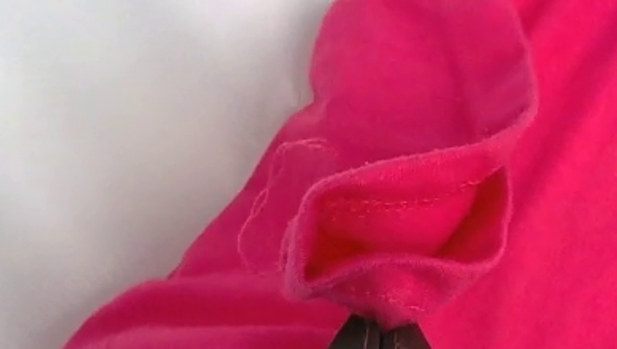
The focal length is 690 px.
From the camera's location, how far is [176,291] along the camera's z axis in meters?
0.230

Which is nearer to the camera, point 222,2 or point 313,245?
point 313,245

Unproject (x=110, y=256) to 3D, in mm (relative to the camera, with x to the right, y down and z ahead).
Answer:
(-67, 29, 242)

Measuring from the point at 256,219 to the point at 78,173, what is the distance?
6.1 cm

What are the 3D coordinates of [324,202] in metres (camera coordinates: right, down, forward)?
(0.004, 0.006, 0.146)

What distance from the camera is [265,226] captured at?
0.229m

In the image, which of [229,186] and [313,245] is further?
[229,186]

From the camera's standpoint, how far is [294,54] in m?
0.242

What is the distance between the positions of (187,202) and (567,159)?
13.9 centimetres

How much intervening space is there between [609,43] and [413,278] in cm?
16.3

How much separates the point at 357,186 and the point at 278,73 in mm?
105

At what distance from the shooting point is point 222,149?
24.2 cm

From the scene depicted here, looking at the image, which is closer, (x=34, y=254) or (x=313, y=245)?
(x=313, y=245)

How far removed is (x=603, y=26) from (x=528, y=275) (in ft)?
0.316

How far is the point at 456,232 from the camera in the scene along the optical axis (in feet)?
0.490

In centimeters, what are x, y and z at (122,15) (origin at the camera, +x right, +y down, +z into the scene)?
(-6.0, -5.1, 23.8)

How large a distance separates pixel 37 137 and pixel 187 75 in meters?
0.053

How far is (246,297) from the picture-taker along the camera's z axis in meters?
0.221

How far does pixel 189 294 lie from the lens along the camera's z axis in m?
0.228

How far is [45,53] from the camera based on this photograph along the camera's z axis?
23.7cm

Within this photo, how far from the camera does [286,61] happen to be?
9.53 inches
